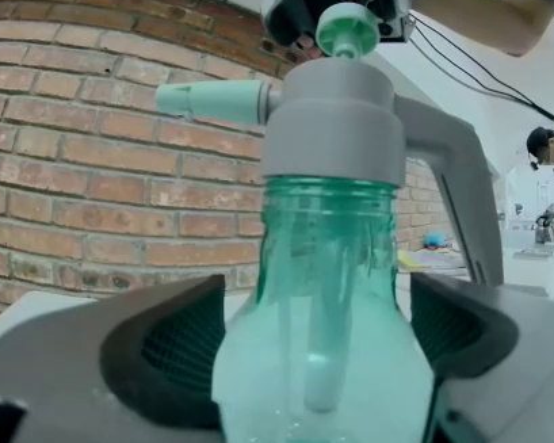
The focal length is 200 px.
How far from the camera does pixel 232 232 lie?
18.01 inches

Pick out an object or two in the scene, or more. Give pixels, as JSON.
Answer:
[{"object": "green top knob", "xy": [346, 30]}, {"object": "see-through green spray bottle", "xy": [317, 373]}, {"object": "pale green nozzle", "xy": [210, 96]}]

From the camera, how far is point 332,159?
5.7cm

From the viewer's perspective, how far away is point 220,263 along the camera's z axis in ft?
1.486

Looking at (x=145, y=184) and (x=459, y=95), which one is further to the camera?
(x=459, y=95)

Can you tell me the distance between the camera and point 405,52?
48.7 cm

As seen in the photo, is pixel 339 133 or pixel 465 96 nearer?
pixel 339 133

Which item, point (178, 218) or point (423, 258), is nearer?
point (178, 218)

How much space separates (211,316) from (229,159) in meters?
0.401

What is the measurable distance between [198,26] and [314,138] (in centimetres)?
54.6

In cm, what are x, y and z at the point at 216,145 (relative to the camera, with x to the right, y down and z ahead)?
(-13.5, -15.6, 42.0)

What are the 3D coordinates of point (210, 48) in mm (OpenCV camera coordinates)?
(-177, -388, 374)

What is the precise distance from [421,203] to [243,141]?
855mm

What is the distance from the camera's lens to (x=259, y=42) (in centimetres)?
41.6

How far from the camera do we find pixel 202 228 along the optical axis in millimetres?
430

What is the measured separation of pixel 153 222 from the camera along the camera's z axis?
38.9 centimetres

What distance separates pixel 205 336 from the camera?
76 millimetres

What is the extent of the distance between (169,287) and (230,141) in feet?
1.362
